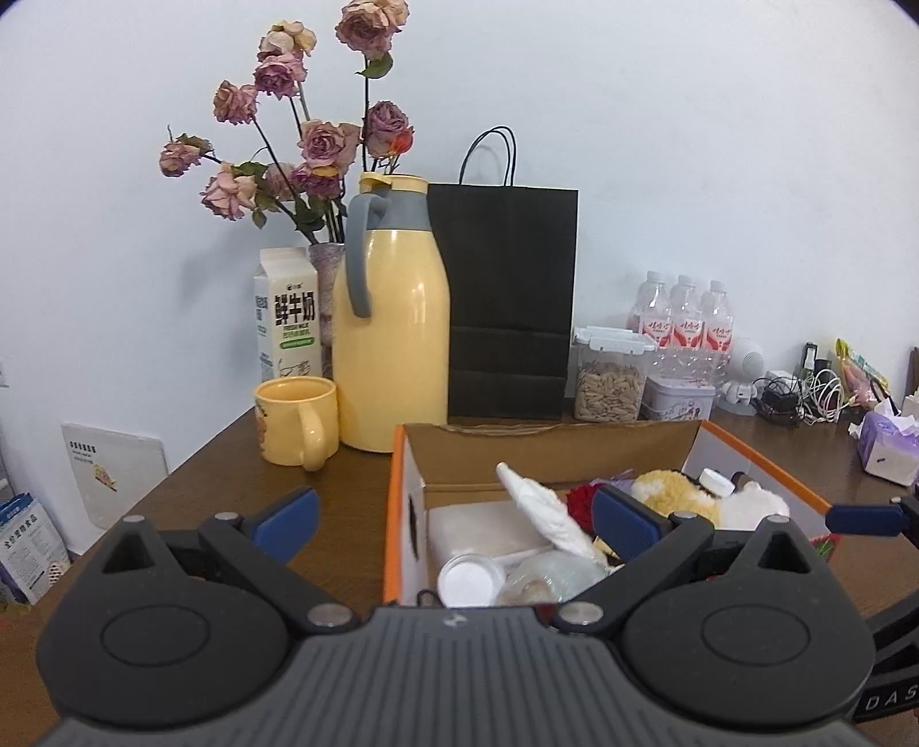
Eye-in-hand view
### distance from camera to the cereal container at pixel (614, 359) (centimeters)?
56.7 cm from the camera.

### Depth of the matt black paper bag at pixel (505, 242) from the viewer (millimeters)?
I'd say 559 mm.

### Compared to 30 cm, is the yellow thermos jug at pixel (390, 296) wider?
No

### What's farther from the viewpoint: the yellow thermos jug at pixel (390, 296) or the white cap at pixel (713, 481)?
Looks like the yellow thermos jug.

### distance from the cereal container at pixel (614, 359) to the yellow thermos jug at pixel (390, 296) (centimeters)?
They're about 32.0 cm apart.

